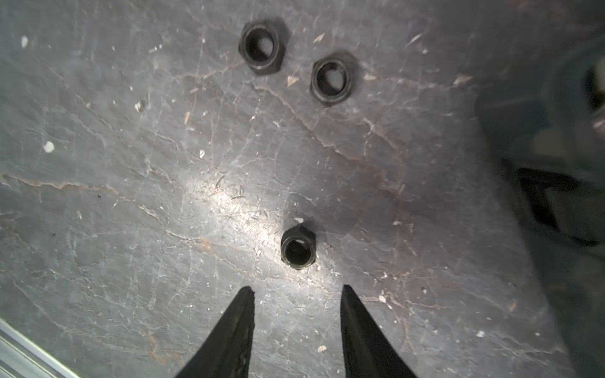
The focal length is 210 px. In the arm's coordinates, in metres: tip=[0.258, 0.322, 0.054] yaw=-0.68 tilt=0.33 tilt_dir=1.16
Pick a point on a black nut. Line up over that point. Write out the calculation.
Black nut: pixel (299, 255)
Going straight down, the gripper lands at: (303, 268)
Gap right in the picture ≈ -0.002 m
Gap up in the picture ≈ 0.006 m
Picture right, in the arm's axes = (cos(yaw), sin(yaw)) = (cos(-0.68), sin(-0.68)) = (0.778, -0.629)
Picture up, in the arm's axes = (-sin(yaw), cos(yaw)) = (0.629, 0.778)
Move = gap right · picture right + gap up · picture up = -0.002 · (0.778, -0.629) + 0.006 · (0.629, 0.778) = (0.002, 0.006) m
Target = tip + move = (0.258, 0.322) + (0.002, 0.006) = (0.260, 0.328) m
Length of the move = √(0.002² + 0.006²) = 0.006 m
Already lined up (within 0.02 m)? 0.006 < 0.02, so yes
